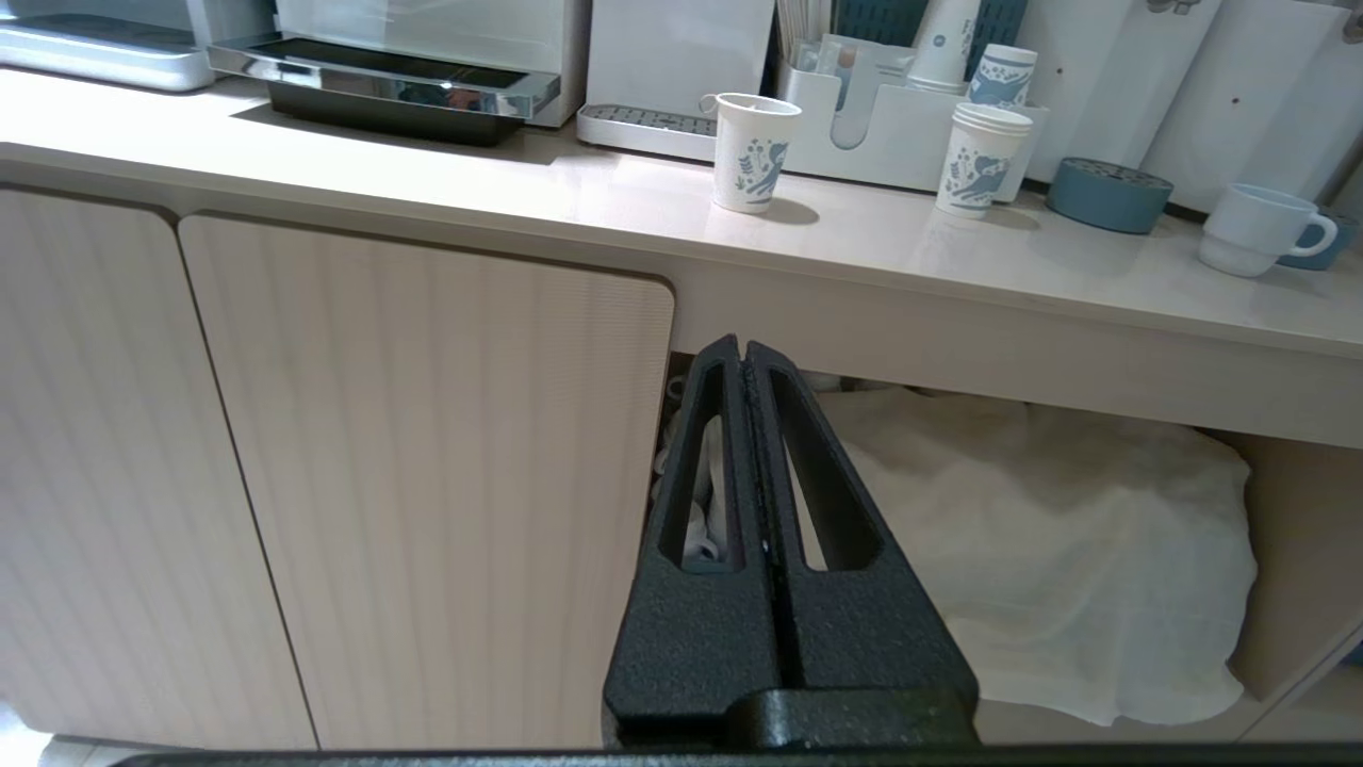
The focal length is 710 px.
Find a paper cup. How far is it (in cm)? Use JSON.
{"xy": [1001, 81], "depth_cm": 73.4}
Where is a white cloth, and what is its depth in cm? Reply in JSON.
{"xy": [1062, 512], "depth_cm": 84.3}
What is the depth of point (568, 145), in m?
0.739
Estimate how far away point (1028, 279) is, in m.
0.599
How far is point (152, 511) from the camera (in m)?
0.739
